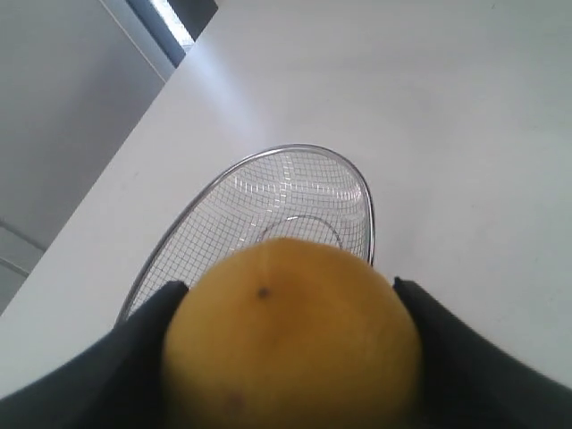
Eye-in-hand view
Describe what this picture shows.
A rounded orange-yellow object is held up close between dark gripper fingers, with a wire mesh basket on a pale surface behind it.
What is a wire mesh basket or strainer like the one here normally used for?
Holding or draining food
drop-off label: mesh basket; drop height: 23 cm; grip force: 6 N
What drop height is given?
23 cm
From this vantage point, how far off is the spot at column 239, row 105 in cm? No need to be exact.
63 cm
